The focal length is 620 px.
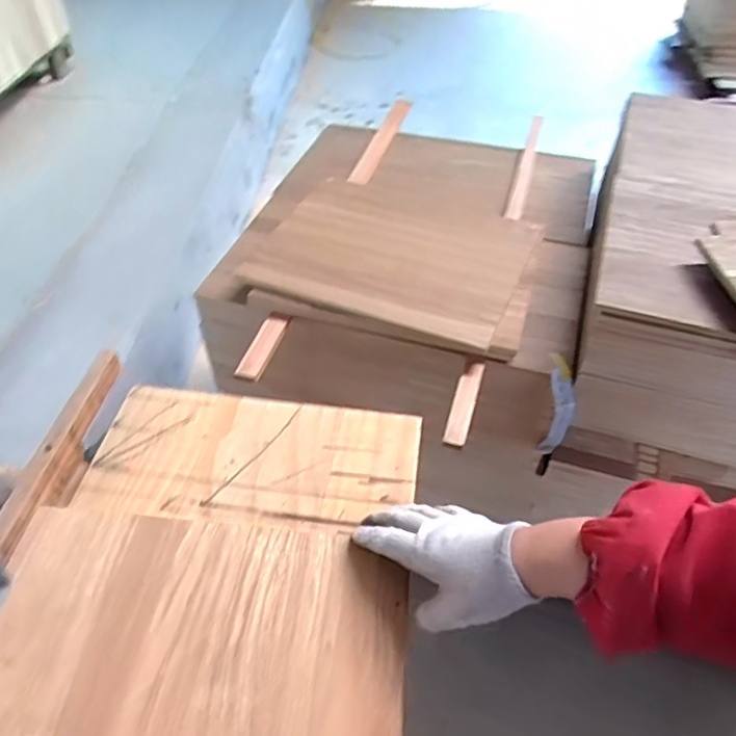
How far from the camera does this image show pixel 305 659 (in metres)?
0.468

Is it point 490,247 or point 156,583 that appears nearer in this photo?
point 156,583

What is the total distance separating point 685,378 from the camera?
83.4 cm

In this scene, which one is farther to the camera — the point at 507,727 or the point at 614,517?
the point at 507,727

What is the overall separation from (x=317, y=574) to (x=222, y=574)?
79 millimetres

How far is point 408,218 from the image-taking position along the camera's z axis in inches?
42.68

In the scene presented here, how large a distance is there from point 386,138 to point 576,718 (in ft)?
3.836

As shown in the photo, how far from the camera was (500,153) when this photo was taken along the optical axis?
127.4cm

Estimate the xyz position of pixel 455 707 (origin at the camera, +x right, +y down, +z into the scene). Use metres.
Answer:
(0.161, 0.622, 1.128)

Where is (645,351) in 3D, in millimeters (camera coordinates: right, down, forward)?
(367, -21, 815)

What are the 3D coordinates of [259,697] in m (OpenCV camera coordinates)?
(-0.079, 0.241, 0.450)

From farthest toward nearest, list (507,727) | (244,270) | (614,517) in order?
(507,727)
(244,270)
(614,517)

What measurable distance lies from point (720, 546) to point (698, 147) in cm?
92.4

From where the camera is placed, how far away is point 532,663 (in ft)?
3.732

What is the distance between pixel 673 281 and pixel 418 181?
58.0 centimetres

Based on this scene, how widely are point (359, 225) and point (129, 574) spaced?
28.35 inches

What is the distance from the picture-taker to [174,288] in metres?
1.705

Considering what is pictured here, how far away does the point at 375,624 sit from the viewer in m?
0.488

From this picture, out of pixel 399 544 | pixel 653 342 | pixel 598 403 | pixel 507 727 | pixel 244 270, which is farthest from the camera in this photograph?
pixel 507 727

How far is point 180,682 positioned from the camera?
0.456 m

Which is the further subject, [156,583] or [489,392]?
[489,392]

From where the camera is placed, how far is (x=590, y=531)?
40.3 cm

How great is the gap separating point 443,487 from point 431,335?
0.401 metres
